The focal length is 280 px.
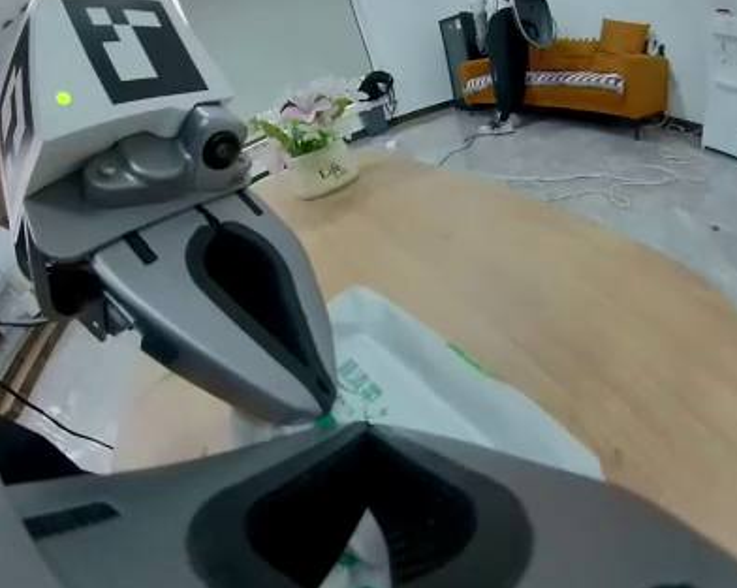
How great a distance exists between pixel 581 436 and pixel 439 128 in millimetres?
2907

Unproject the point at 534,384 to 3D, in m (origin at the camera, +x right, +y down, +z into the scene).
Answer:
(0.097, 0.053, 0.148)

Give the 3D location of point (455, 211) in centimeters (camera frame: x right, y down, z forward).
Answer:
(10.0, -9.5, 30.9)

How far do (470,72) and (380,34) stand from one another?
1.164 metres

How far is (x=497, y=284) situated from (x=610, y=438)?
0.134 m

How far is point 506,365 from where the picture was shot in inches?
6.41

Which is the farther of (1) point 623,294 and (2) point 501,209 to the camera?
(2) point 501,209

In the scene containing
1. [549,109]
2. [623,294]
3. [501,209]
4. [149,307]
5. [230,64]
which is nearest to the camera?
[149,307]

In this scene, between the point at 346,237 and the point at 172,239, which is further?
the point at 346,237

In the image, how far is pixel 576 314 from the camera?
0.553 feet

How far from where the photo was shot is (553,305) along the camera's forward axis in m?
0.181

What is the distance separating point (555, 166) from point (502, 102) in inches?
41.51

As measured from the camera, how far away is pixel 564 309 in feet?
0.575

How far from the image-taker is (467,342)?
18.4 cm

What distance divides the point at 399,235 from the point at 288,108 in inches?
10.89

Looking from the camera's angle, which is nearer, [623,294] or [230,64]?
[623,294]

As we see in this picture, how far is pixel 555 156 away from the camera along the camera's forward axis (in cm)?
134.6

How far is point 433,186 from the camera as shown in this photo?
0.375 metres

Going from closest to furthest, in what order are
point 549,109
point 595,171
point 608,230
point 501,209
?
point 608,230 < point 501,209 < point 595,171 < point 549,109

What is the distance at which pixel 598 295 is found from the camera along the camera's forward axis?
17.2 centimetres

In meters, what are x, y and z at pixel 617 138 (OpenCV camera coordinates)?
(1.607, -1.007, 1.326)

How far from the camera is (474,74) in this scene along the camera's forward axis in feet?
7.167

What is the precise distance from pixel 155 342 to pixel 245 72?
342.5cm
